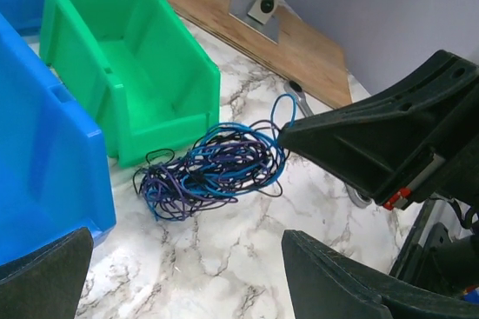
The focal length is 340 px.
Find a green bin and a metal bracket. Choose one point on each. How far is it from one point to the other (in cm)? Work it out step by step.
Green bin: at (124, 54), depth ≈ 39.5 cm
Metal bracket: at (254, 12), depth ≈ 56.0 cm
Offset in the image plane ≈ 22.5 cm
Depth offset = 56.0 - 39.5 = 16.5 cm
Distance = √(offset in the image plane² + depth offset²) = √(22.5² + 16.5²) = 27.9 cm
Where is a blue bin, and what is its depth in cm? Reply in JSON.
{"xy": [16, 176], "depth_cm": 26.2}
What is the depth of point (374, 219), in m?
0.48
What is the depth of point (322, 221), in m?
0.42
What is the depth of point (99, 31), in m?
0.38
